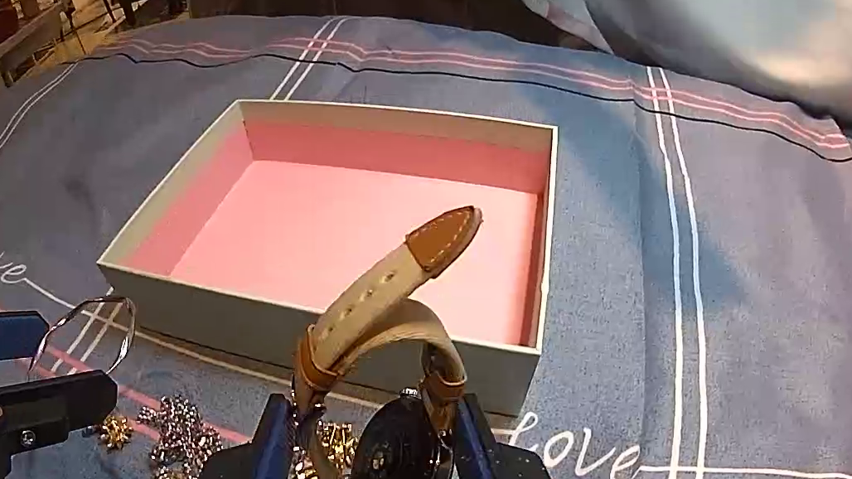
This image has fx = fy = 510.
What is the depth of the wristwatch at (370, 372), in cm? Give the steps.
Physical span: about 3.8 cm
Edge pixels: (294, 365), (464, 382)
Span in the image = sqrt((464 - 294)^2 + (382 - 365)^2) = 171 px
Distance from the camera = focal length * physical span / span in the image = 510 * 3.8 / 171 = 11.3 cm
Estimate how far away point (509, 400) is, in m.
0.193
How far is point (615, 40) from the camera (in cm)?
48.5
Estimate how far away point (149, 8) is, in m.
2.903
